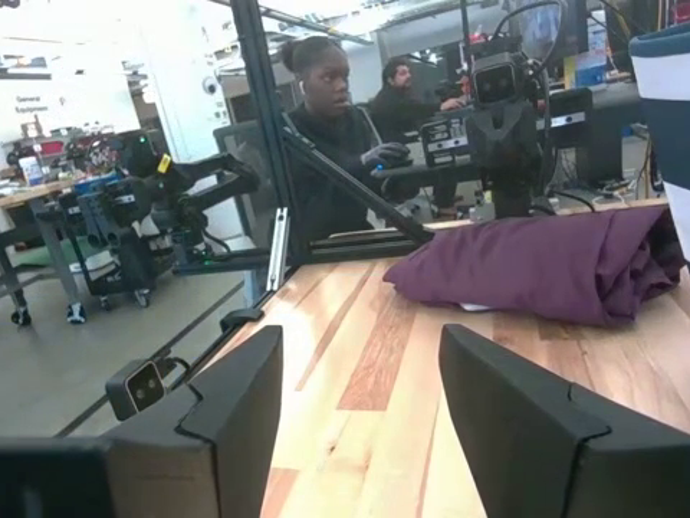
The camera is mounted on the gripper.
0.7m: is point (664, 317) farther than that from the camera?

No

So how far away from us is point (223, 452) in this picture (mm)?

The camera is 60mm from point (223, 452).

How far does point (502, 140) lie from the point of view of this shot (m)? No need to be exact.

It's 0.52m away.

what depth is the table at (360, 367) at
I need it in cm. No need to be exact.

I'd estimate 48cm.

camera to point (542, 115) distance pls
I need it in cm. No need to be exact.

It's roughly 55cm from the lens.

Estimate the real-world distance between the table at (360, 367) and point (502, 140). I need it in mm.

The distance is about 289mm.

